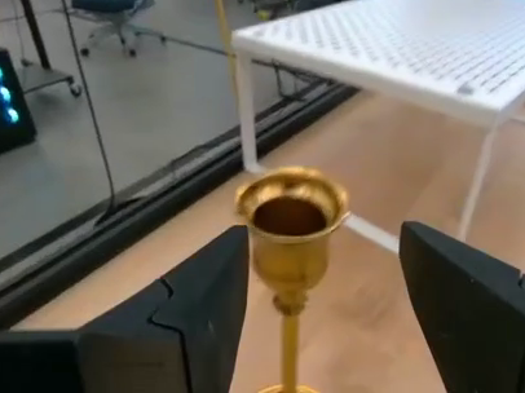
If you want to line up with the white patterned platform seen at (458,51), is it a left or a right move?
right
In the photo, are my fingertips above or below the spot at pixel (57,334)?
above
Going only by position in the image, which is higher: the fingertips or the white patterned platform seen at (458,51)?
the white patterned platform seen at (458,51)
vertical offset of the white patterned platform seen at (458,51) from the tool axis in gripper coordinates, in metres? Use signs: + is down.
-0.030
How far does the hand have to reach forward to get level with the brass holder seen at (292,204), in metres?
0.015
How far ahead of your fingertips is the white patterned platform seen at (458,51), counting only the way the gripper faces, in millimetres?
210
